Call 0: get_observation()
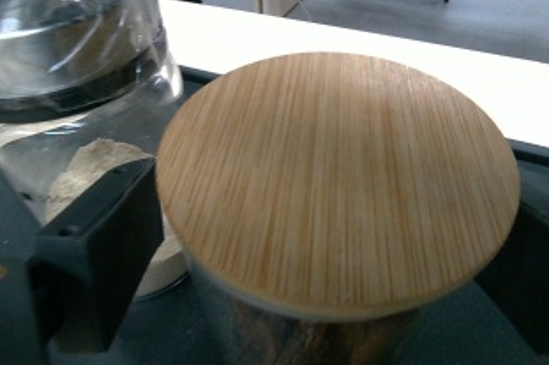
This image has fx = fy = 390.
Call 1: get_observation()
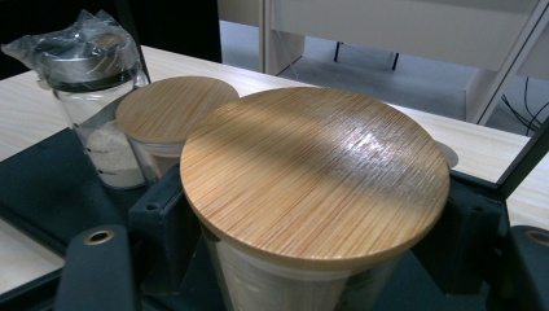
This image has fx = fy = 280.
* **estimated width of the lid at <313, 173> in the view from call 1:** 5.4cm.
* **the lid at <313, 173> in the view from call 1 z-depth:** 5.8cm.
